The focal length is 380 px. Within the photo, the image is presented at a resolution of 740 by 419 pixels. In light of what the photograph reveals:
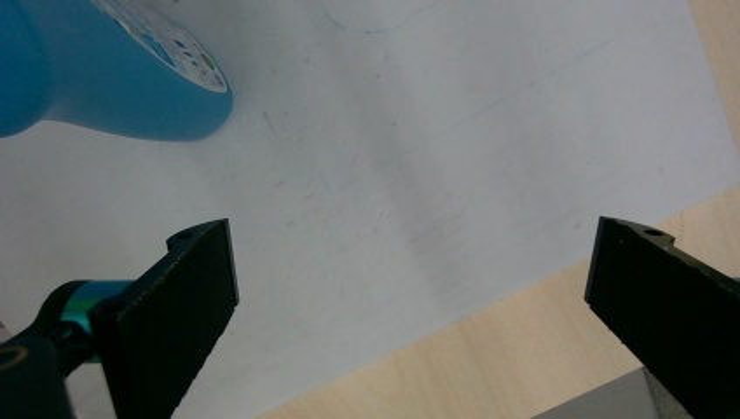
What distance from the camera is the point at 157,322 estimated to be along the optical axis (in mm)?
67

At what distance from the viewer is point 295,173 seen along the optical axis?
9.84 inches

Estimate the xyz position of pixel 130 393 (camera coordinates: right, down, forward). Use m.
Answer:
(-0.038, 0.030, 0.060)

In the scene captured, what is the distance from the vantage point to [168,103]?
0.552ft

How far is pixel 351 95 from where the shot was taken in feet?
0.791

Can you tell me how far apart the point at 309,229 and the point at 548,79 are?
184 millimetres

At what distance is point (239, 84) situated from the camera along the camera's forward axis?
0.784ft

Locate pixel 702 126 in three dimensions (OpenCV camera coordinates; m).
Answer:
(0.221, -0.055, 0.250)

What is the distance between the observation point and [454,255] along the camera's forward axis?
263 mm

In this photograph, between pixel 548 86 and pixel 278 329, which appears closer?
pixel 548 86

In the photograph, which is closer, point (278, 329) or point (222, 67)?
point (222, 67)

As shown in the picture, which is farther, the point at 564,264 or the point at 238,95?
the point at 564,264

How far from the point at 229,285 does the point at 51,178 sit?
230 mm

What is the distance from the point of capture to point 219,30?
233 mm

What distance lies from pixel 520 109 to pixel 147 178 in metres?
0.249

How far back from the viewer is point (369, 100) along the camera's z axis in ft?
0.794

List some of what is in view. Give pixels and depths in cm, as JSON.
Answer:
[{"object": "bottle", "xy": [95, 72], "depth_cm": 12.1}]

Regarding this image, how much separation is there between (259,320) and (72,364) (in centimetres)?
21.8
